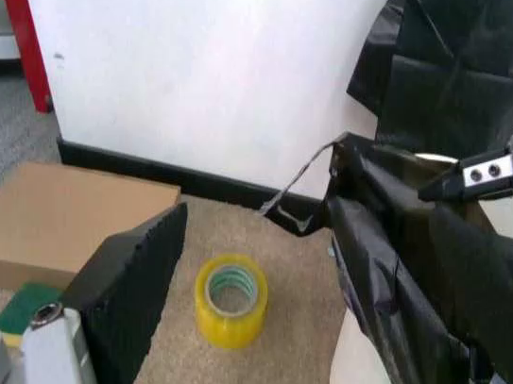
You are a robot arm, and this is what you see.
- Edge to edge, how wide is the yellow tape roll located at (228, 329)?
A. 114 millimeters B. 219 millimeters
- A
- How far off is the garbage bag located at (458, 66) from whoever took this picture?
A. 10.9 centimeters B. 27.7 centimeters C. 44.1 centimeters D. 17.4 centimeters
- C
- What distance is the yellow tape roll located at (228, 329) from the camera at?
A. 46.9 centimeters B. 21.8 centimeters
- A
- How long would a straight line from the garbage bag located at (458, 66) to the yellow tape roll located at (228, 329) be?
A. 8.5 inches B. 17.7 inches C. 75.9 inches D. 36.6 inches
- B
